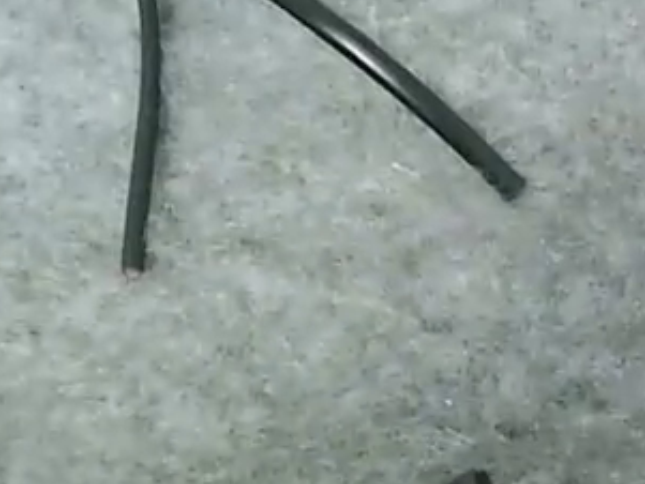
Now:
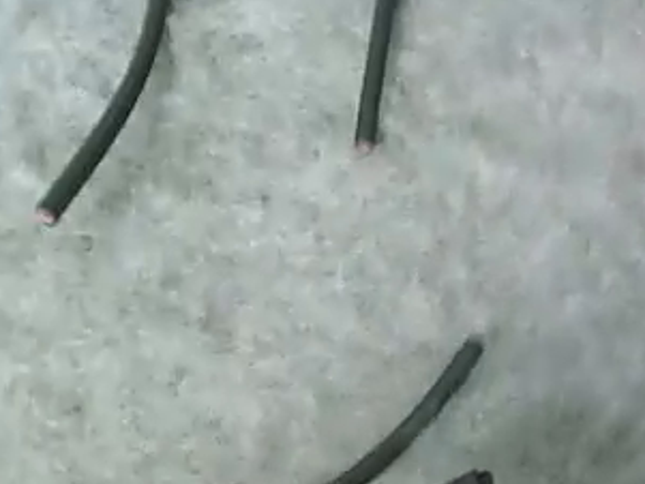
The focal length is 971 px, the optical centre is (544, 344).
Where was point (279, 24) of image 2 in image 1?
[41, 163]
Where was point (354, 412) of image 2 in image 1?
out of view
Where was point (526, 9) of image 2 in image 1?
[289, 129]
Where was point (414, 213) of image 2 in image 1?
[188, 330]
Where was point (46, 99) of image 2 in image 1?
out of view
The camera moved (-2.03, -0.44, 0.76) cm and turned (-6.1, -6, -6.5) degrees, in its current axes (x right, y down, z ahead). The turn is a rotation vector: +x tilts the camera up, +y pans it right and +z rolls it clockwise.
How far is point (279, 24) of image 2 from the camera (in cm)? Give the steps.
Match in image 1: (41, 163)
Lens distortion: small
With the camera's turn undone = (41, 163) rotated by (6.1, 6, 6.5) degrees = (180, 15)
Parallax in x = 180 - 279 = -99 px
Pixels from centre = 180 - 544 = -364 px
Depth = (focal length × move right - pixels from centre × move ahead) / parallax = (971 × (-2.03) - (-364) × 0.76) / (-99) = (-1971.13 - (-276.64)) / (-99) = -1694.49 / (-99) = 17.1 cm
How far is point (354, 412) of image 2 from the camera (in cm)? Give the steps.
Match in image 1: out of view, so can't triangulate
Estimated depth ≈ 15.9 cm
